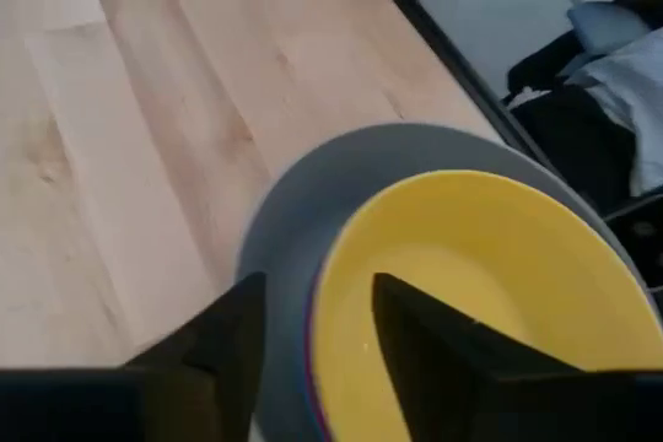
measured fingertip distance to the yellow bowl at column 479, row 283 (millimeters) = 81
